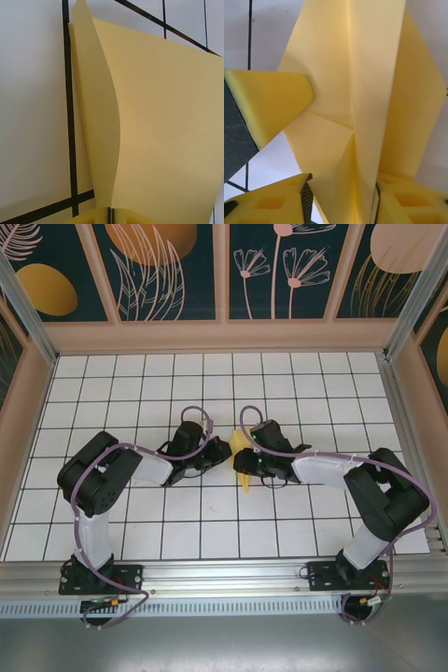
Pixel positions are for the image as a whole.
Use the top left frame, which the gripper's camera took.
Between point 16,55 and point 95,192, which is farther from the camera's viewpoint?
point 95,192

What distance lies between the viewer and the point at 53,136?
0.107 m

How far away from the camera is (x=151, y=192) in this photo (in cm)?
13.6

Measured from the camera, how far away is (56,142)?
108 millimetres

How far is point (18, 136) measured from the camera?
0.309 ft

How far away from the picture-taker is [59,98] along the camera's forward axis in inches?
4.38

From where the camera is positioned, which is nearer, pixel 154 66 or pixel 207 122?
pixel 154 66

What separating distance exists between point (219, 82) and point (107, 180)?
0.094 meters

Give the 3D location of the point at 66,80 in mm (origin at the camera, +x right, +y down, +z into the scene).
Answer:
(-19, -13, 115)

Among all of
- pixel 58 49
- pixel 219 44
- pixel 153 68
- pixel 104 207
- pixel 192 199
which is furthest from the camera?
pixel 219 44

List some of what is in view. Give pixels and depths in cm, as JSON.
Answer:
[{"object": "paper", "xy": [170, 129], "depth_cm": 14.2}]

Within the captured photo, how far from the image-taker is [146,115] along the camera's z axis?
13.1 centimetres

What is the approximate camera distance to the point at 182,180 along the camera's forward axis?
15.0 centimetres

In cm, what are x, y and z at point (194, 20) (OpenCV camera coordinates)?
(7.5, -8.3, 25.2)

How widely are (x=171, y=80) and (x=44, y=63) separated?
0.218 feet

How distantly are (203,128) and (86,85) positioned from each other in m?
0.080

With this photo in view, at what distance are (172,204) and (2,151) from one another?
0.319ft

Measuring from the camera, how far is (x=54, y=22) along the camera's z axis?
0.364 feet
